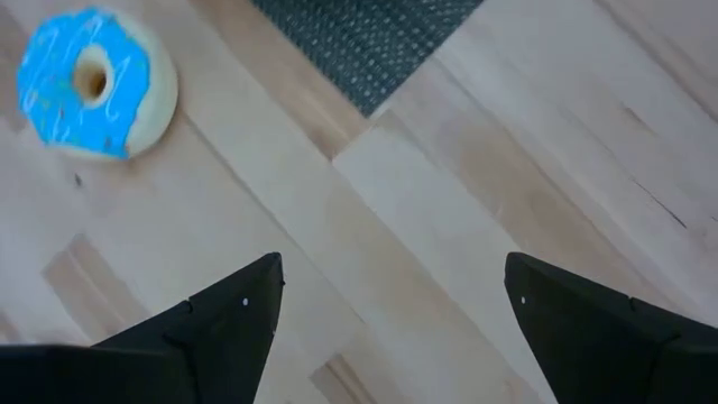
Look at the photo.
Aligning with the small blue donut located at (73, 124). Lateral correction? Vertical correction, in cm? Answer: Left by 15.8 cm and up by 2.9 cm
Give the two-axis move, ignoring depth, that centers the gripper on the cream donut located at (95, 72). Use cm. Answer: Left by 15.4 cm and up by 5.4 cm
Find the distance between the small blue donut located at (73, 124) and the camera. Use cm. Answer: 18.6 cm
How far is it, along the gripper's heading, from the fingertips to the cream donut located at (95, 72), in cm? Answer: 11.3 cm
